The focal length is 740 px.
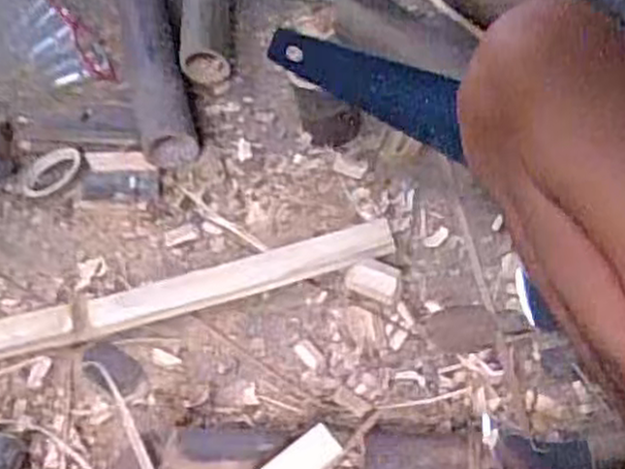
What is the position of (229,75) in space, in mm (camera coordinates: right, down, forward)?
(-98, -196, 1001)

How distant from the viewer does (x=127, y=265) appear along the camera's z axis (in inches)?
33.95

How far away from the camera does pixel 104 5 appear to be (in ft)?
3.56

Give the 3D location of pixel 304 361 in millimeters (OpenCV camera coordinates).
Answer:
(-6, 131, 750)

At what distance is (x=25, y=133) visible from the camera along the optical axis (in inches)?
38.07

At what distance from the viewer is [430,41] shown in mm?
918

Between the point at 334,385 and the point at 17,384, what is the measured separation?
0.32 m

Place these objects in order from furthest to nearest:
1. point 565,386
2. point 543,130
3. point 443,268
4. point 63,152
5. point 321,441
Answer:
point 63,152
point 443,268
point 565,386
point 321,441
point 543,130

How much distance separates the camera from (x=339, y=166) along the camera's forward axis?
885mm

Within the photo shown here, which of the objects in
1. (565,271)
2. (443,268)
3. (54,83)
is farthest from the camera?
(54,83)

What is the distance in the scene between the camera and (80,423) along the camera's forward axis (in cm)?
74.5

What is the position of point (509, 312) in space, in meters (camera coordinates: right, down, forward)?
(0.204, 0.081, 0.742)

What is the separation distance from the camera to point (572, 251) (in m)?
0.49

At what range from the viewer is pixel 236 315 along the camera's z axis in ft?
2.60

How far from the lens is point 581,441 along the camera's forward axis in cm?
63.8

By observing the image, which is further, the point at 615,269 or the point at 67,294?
the point at 67,294

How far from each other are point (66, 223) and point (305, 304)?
30.1cm

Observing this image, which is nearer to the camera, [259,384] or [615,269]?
[615,269]

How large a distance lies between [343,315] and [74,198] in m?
0.35

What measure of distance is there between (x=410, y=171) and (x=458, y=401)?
0.29m

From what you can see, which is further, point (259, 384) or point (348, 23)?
point (348, 23)

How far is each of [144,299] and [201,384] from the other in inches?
4.62

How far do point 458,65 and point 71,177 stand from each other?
0.48 metres
